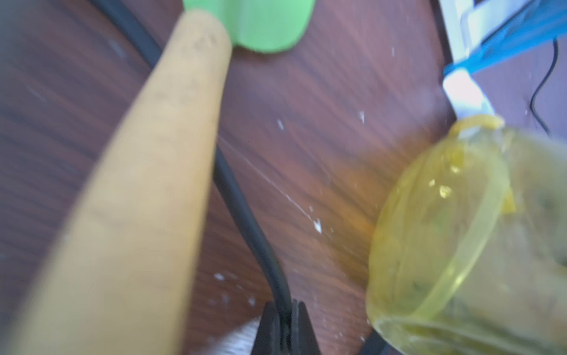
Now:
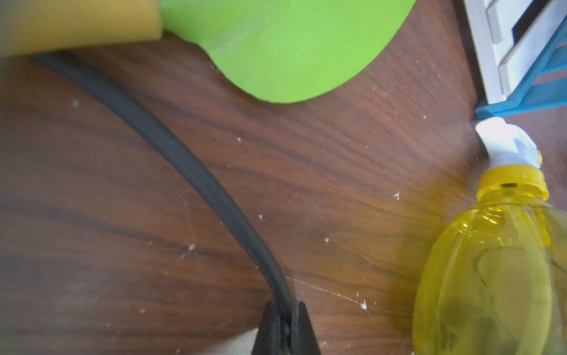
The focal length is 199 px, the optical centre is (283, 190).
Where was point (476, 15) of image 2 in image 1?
out of view
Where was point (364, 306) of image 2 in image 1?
[318, 228]
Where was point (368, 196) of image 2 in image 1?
[331, 102]
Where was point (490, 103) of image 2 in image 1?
[456, 64]
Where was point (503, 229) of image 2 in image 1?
moved
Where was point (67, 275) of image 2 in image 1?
out of view
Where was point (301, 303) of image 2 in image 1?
on the gripper
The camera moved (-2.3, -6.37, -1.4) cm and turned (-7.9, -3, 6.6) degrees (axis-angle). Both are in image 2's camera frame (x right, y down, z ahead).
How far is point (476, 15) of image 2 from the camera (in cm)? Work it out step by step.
Match in image 1: out of view, so can't triangulate
Depth by eye ≈ 11.6 cm
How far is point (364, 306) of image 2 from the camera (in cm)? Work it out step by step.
Match in image 1: (318, 228)
Lens distortion: small, but non-square pixels can throw off triangulation
Depth by eye ≈ 12.0 cm
